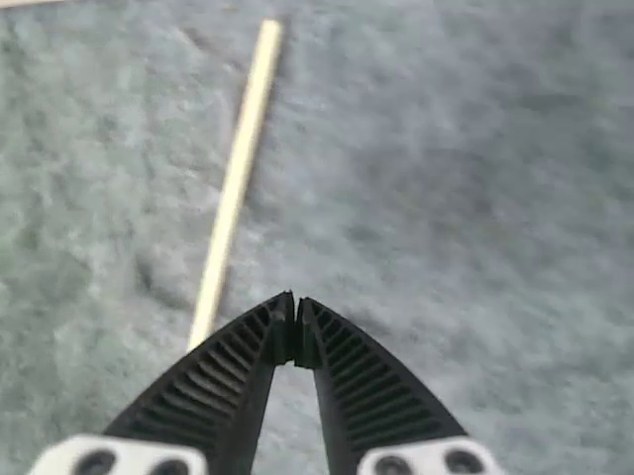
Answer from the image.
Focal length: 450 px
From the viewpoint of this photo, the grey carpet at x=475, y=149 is 0.144 m away.
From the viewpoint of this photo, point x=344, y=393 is 0.094 m away.
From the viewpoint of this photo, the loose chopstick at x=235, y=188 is 0.155 m away.
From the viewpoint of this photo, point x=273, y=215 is 0.157 m away.
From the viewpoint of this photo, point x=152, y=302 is 0.168 m away.
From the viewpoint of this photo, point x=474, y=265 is 0.150 m away.
